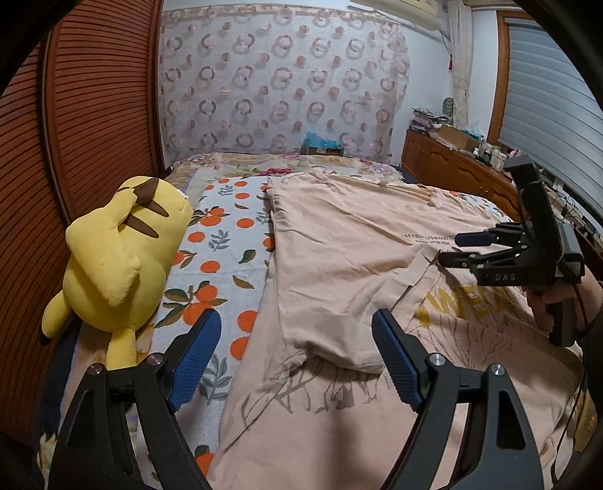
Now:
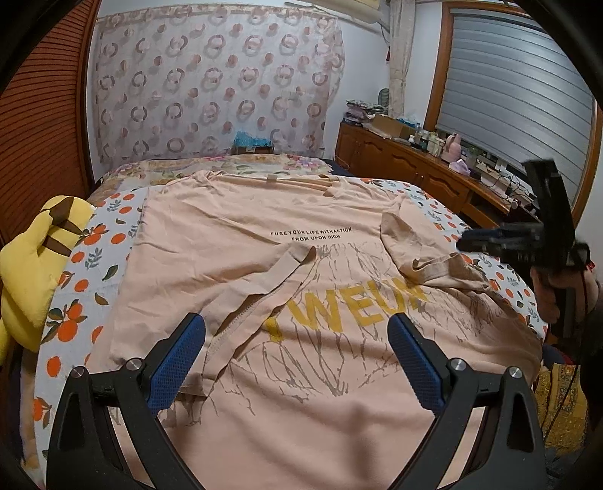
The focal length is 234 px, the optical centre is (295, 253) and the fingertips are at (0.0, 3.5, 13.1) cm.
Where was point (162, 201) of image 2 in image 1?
[289, 191]
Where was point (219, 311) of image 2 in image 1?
[389, 297]
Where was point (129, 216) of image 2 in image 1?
[249, 202]
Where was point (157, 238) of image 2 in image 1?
[302, 227]
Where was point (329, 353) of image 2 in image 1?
[460, 337]
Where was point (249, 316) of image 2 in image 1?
[406, 303]
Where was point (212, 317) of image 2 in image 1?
[383, 303]
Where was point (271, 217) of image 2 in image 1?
[395, 220]
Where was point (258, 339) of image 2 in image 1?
[412, 324]
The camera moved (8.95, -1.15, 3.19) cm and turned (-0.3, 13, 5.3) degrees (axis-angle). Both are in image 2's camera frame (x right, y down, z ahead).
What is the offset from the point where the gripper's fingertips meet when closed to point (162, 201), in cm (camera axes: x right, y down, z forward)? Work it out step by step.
In image 1: (289, 191)
Lens distortion: too large to triangulate
Depth ≈ 26.2 cm
Right of the camera ≈ -17.4 cm
Down from the camera ≈ -6.8 cm
Offset = (right, down, depth) − fingertips = (-17.4, -6.8, 26.2) − (0.0, 3.5, 13.1) = (-17.4, -10.3, 13.1) cm
Between the fingers? no
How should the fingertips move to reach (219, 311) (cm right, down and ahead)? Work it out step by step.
In image 1: (389, 297)
Lens distortion: too large to triangulate
Depth ≈ 15.8 cm
Right of the camera ≈ -5.5 cm
Down from the camera ≈ 4.1 cm
Offset = (right, down, depth) − fingertips = (-5.5, 4.1, 15.8) − (0.0, 3.5, 13.1) = (-5.5, 0.6, 2.7) cm
Between the fingers? no
